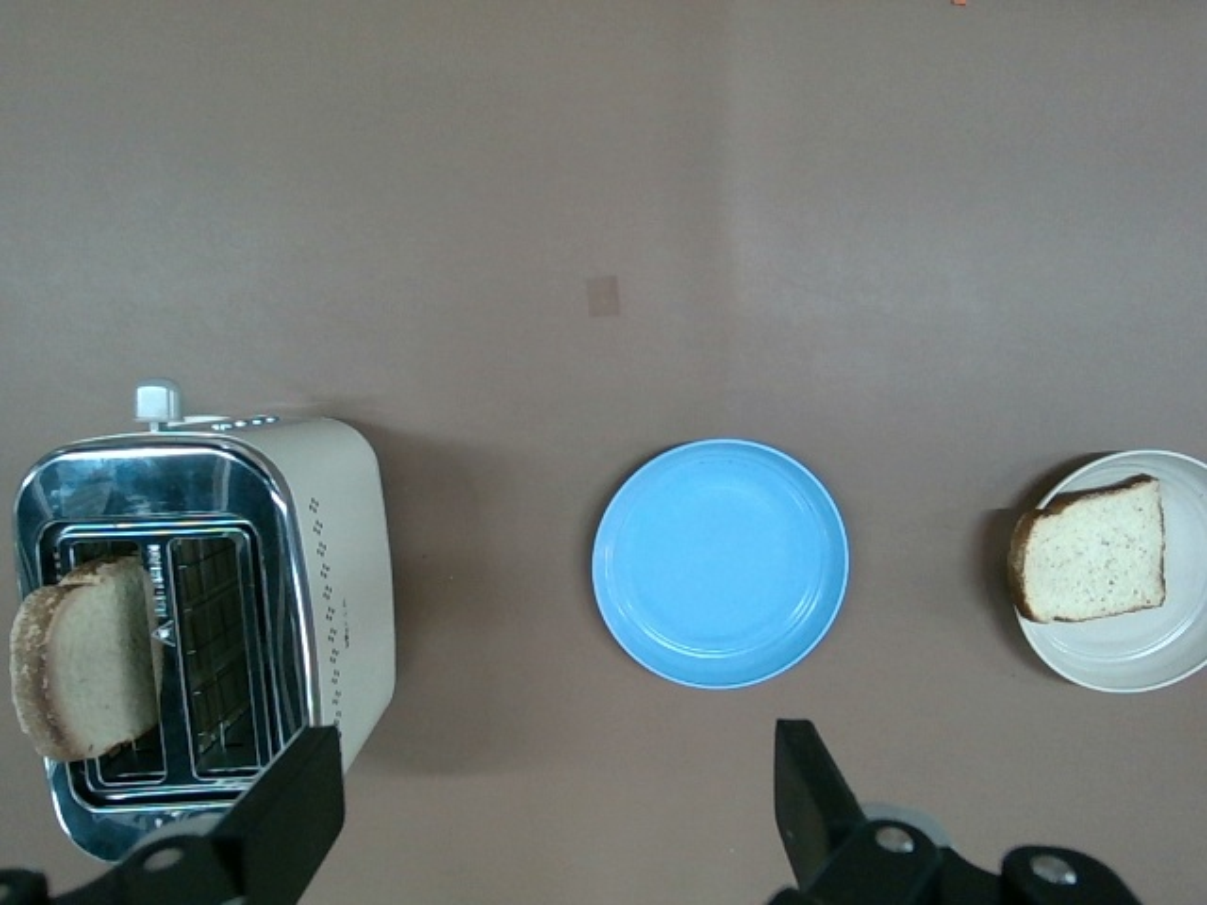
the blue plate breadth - 0.198 m
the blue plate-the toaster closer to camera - the toaster
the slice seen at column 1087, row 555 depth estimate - 0.558 m
